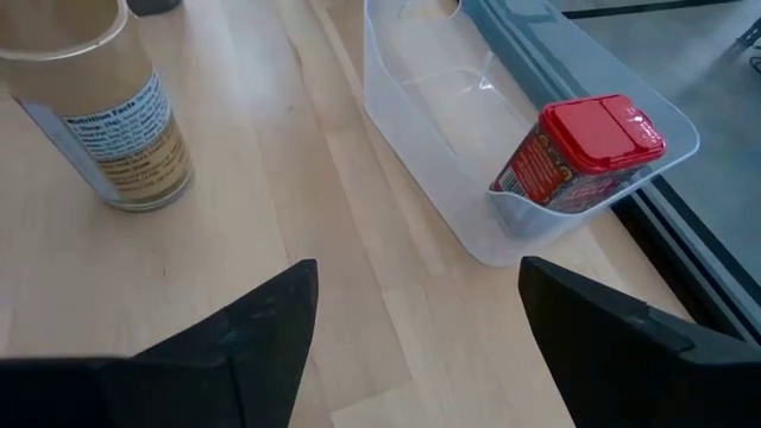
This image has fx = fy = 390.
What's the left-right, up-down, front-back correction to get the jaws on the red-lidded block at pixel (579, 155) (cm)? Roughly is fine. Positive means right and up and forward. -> (9, 1, 10)
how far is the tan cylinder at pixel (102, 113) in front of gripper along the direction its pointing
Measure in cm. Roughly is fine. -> 8
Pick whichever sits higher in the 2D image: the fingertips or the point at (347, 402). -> the fingertips
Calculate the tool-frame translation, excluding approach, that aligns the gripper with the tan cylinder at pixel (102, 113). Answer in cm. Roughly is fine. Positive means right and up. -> (-13, 4)
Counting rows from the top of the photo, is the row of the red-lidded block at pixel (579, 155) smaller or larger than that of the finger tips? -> smaller
